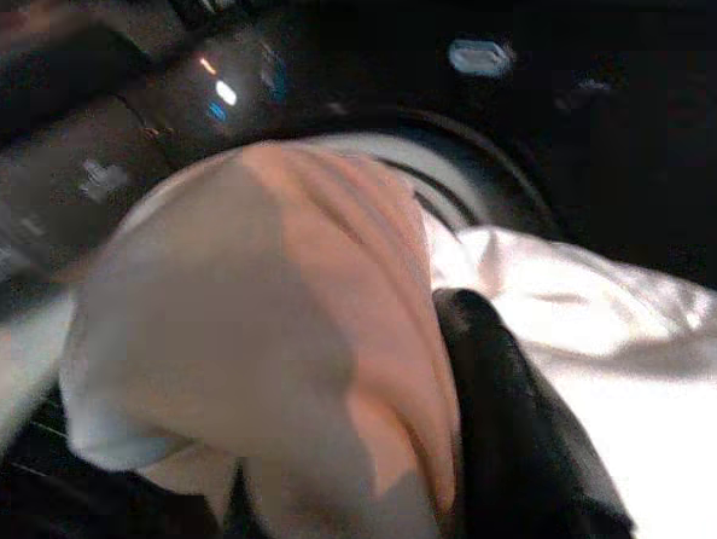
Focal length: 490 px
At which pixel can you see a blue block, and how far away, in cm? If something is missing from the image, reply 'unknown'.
unknown
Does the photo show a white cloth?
Yes.
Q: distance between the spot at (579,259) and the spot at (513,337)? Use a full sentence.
In the real scene, the spot at (579,259) and the spot at (513,337) are separated by 6.7 cm, point to point.
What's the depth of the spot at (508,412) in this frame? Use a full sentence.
The spot at (508,412) has a depth from the camera of 6.1 cm.
